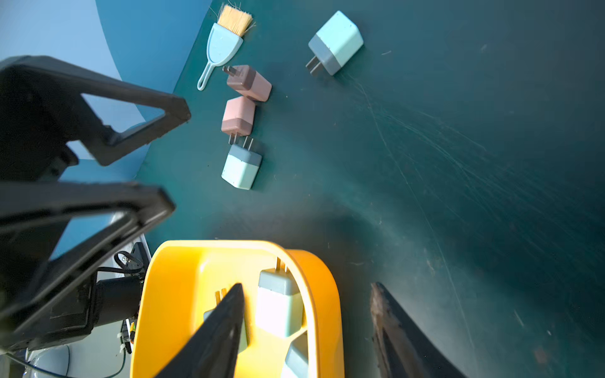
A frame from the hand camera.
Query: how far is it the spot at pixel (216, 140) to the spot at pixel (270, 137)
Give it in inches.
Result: 4.9 in
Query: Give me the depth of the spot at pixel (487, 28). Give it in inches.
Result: 6.5 in
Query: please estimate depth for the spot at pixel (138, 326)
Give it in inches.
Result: 9.7 in
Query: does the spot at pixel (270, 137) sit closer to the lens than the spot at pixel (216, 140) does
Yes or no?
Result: yes
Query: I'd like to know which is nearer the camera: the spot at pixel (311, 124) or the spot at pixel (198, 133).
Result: the spot at pixel (311, 124)
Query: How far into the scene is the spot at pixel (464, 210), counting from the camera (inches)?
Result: 5.9 in
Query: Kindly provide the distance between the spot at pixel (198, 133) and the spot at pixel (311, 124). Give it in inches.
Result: 9.8 in
